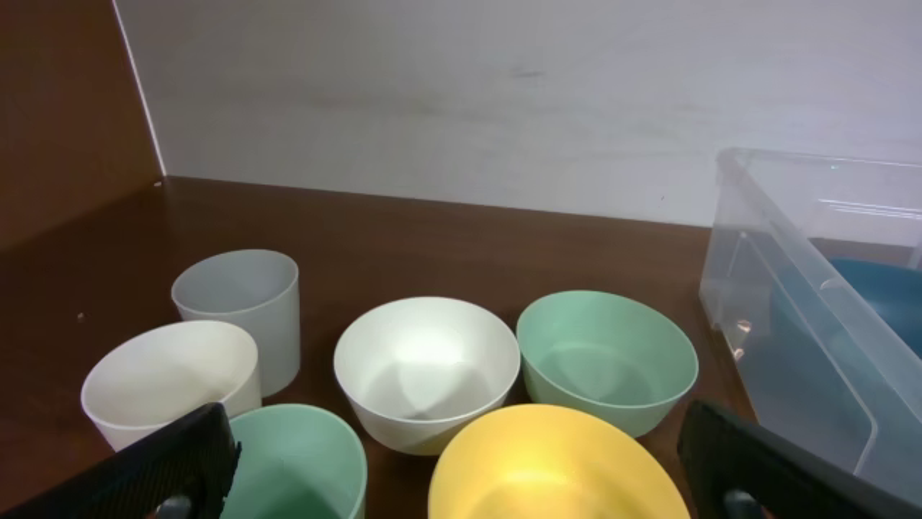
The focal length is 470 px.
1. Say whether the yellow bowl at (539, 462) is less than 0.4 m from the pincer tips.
yep
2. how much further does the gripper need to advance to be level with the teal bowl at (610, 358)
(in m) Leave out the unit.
0.225
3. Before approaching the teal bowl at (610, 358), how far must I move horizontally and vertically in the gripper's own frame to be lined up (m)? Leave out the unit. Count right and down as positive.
[+0.115, +0.158]
